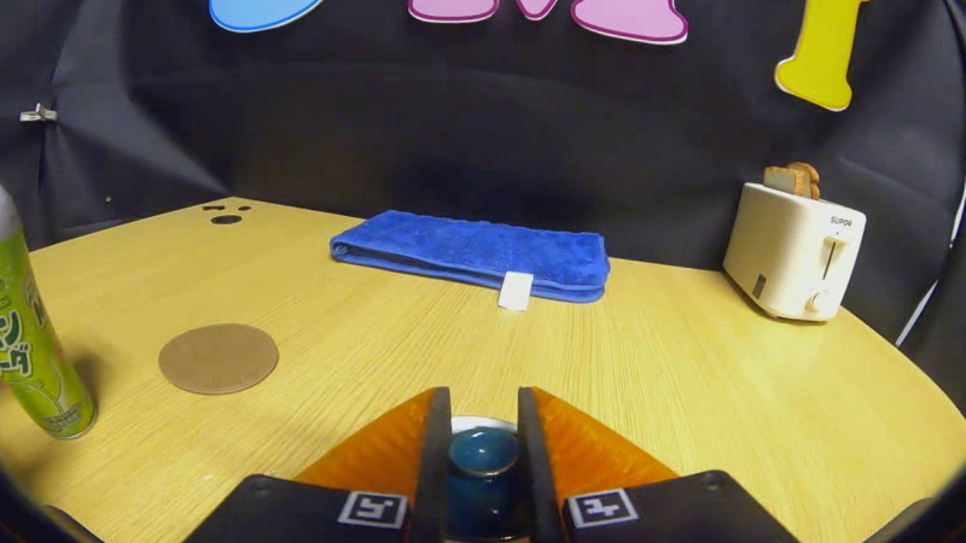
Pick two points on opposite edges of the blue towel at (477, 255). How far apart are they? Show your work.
Real size ≈ 36.2 cm
Edge pixels: (332, 239), (607, 270)
Size in pixels = √((607 - 332)² + (270 - 239)²) = 277 px
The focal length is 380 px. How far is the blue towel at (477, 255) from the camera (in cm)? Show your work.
Distance from the camera = focal length × real size / size in pixels = 380 × 36.2 / 277 = 49.7 cm
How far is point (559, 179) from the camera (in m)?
0.555
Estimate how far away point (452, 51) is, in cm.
48.5
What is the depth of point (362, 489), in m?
0.071
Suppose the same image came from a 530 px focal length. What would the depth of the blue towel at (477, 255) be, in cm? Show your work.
Distance from the camera = focal length × real size / size in pixels = 530 × 36.2 / 277 = 69.3 cm
